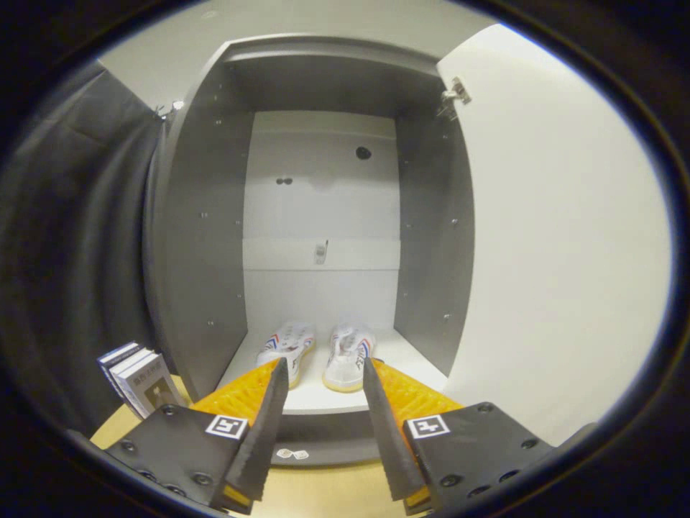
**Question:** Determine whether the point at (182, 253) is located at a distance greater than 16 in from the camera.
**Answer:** no

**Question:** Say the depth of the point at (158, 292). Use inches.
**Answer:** Roughly 6.5 in from the viewpoint.

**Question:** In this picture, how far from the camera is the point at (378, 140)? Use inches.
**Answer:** I'd say 20.5 in.

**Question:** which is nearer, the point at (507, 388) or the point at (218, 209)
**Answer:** The point at (507, 388) is closest.

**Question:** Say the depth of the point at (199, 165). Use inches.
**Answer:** Estimated at 9.0 in.

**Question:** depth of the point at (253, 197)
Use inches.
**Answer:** Close to 18.4 in.

